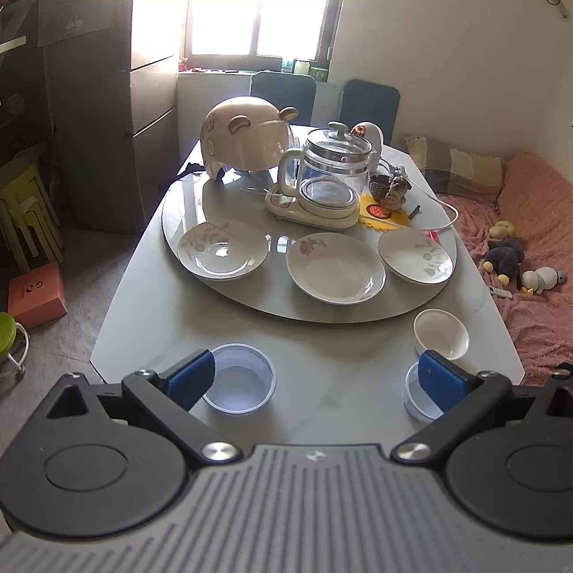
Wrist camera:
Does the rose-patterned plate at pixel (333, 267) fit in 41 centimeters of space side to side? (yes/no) Yes.
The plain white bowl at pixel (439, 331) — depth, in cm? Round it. 64 centimeters.
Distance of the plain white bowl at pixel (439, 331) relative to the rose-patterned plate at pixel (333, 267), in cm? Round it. 25 centimeters.
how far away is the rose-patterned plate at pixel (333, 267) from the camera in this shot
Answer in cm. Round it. 69 centimeters.
